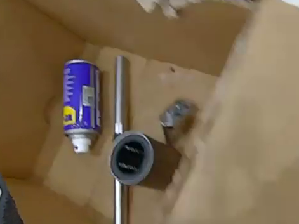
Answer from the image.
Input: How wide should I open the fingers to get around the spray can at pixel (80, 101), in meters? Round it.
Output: To grasp the spray can at pixel (80, 101), the gripper must open about 0.04 m.
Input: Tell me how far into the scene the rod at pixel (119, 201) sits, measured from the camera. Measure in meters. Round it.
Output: The range from the camera to the rod at pixel (119, 201) is 0.36 m.
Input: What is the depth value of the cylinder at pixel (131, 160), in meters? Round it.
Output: The camera sees the cylinder at pixel (131, 160) at a depth of 0.31 m.
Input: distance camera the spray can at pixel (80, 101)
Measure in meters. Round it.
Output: The distance between the lens and the spray can at pixel (80, 101) is 0.37 m.
